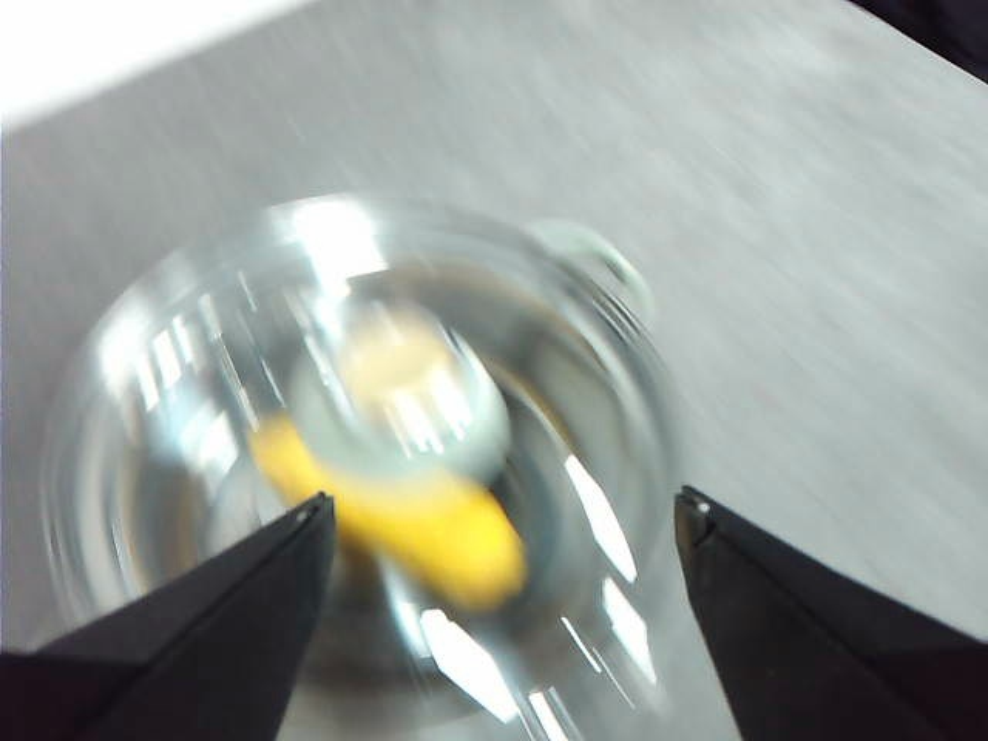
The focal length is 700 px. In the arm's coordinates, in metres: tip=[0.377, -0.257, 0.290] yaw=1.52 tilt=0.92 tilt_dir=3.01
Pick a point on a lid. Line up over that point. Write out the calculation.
Lid: pixel (362, 320)
Going straight down, the gripper lands at: (459, 668)
Error right in the picture ≈ -0.041 m
Error up in the picture ≈ 0.094 m
Picture right, in the arm's axes = (cos(yaw), sin(yaw)) = (cos(1.52), sin(1.52)) = (0.051, 0.999)
Picture up, in the arm's axes = (-sin(yaw), cos(yaw)) = (-0.999, 0.051)
Move = error right * picture right + error up * picture up = -0.041 * (0.051, 0.999) + 0.094 * (-0.999, 0.051) = (-0.096, -0.036) m
Target = tip + move = (0.377, -0.257) + (-0.096, -0.036) = (0.281, -0.293) m
Length of the move = sqrt((-0.096)^2 + (-0.036)^2) = 0.103 m
Lined up before moving (within 0.02 m)? 0.103 >= 0.02, so no
